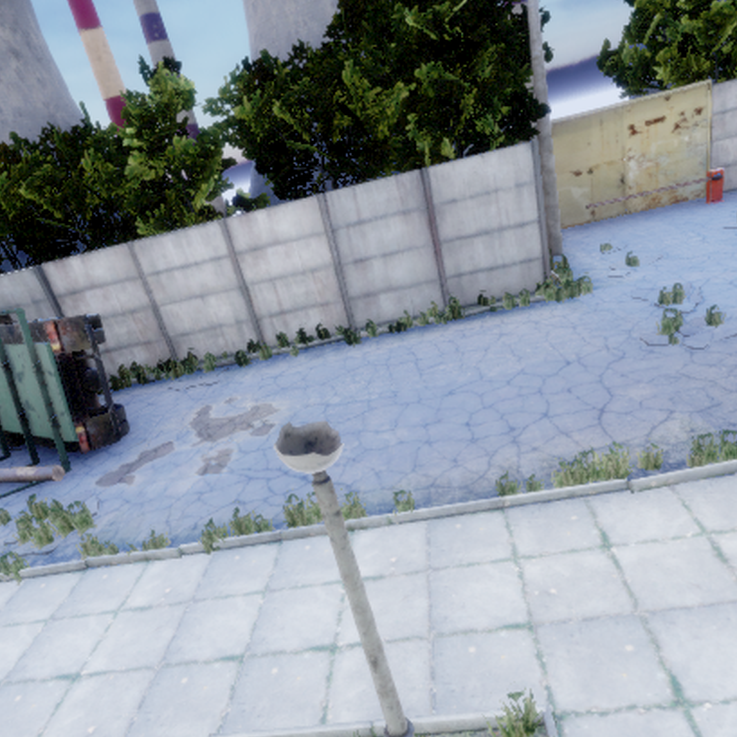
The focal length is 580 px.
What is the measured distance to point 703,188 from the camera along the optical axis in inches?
904

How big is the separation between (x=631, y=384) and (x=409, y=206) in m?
8.30

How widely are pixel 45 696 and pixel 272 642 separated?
2.57m

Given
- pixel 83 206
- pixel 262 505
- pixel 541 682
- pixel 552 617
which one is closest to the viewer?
pixel 541 682

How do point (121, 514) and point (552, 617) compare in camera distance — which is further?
point (121, 514)

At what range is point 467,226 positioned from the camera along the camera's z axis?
15701 millimetres

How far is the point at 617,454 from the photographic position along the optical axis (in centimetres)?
713

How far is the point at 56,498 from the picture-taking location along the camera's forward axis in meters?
10.5

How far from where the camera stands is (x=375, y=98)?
17955 mm

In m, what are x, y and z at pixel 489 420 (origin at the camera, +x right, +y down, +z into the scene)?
(2.02, 0.92, 9.66)

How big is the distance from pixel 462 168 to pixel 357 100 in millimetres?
4079

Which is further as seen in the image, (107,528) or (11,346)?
(11,346)

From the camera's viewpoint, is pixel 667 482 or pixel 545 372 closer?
pixel 667 482

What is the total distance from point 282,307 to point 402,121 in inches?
257

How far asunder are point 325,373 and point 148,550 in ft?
22.1

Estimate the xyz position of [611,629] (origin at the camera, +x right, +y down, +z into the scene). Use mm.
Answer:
(2260, 2438, 5125)

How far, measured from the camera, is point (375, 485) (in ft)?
27.9

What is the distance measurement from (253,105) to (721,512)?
667 inches

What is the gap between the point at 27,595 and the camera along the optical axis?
7828 mm

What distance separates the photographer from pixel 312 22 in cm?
8066

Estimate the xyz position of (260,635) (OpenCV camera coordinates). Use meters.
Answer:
(-1.20, 2.96, 6.07)

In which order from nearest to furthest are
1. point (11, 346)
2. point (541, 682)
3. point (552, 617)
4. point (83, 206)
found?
point (541, 682) < point (552, 617) < point (11, 346) < point (83, 206)

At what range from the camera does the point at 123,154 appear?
17.9m
